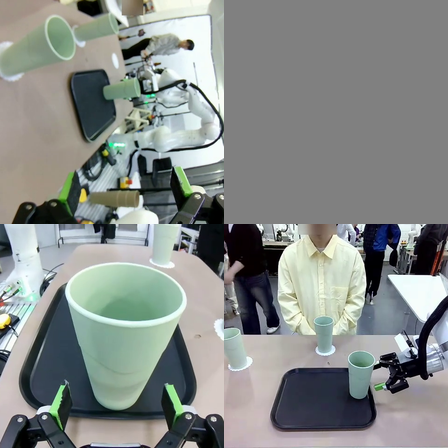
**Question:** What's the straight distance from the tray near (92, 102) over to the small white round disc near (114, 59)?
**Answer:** 46.1 centimetres.

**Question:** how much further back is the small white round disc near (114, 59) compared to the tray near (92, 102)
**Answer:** 34.1 centimetres.

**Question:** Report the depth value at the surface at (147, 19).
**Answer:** 366.2 centimetres.

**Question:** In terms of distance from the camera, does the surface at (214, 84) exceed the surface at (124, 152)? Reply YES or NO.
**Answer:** YES.

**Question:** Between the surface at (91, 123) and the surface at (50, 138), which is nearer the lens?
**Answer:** The surface at (50, 138).

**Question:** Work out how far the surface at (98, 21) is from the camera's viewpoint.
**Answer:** 56.8 centimetres.

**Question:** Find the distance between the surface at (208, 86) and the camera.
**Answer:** 311.7 centimetres.

